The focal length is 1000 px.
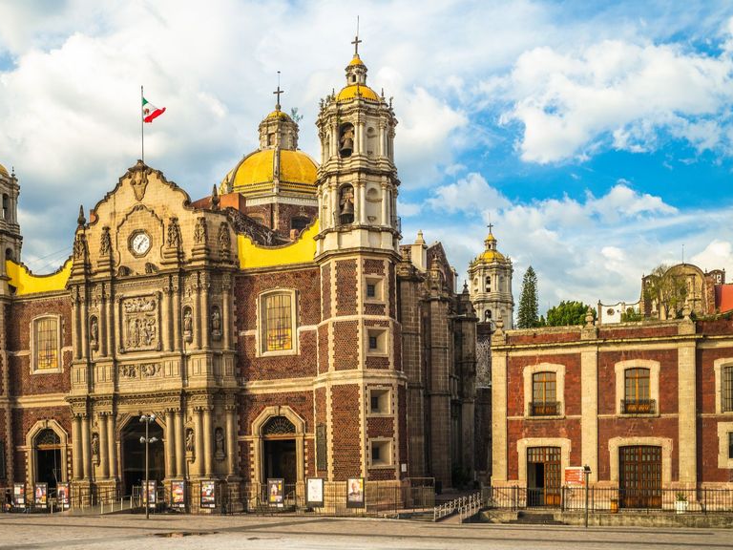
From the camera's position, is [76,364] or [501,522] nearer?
[501,522]

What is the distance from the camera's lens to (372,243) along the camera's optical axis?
46624mm

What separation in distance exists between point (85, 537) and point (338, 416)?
580 inches

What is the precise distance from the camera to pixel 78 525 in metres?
39.4

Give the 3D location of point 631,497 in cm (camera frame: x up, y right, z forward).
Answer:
(-937, 1118, 4274)

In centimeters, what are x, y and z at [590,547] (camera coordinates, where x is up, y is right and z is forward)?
(-777, 638, 2883)

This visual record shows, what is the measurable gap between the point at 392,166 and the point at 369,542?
72.2 feet

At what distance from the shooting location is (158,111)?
5306cm

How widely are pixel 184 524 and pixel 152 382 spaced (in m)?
12.1

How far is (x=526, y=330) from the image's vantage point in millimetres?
45302

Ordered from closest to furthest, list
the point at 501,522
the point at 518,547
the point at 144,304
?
the point at 518,547 → the point at 501,522 → the point at 144,304

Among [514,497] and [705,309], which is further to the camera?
[705,309]

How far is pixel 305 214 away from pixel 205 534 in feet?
104

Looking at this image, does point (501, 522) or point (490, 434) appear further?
point (490, 434)

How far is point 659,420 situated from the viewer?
42678mm

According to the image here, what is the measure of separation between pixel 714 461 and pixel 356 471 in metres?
15.0

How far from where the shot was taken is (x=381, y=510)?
44.4 m

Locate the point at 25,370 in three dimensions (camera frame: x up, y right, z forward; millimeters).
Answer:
(-5195, -18664, 54362)

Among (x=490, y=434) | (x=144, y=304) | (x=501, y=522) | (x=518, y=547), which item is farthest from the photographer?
(x=490, y=434)

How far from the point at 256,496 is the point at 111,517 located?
22.3 feet

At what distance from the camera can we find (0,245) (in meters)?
55.4

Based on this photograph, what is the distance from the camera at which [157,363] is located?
50048mm

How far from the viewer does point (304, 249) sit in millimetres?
49056
